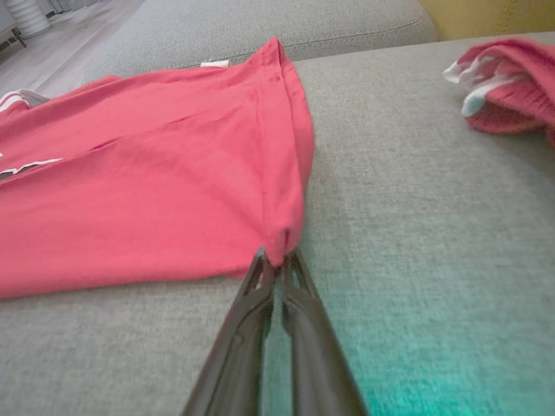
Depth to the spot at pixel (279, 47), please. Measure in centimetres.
24.2 cm or so.

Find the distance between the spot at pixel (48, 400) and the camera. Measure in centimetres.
Estimated at 8.5 cm.

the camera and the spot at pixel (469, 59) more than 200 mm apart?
no

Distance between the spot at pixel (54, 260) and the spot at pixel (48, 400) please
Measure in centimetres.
Approximately 5.5 cm.

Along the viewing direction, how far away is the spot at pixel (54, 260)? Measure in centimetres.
It's about 11.6 cm away.

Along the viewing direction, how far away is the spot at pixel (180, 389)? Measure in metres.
Close to 0.082 m.

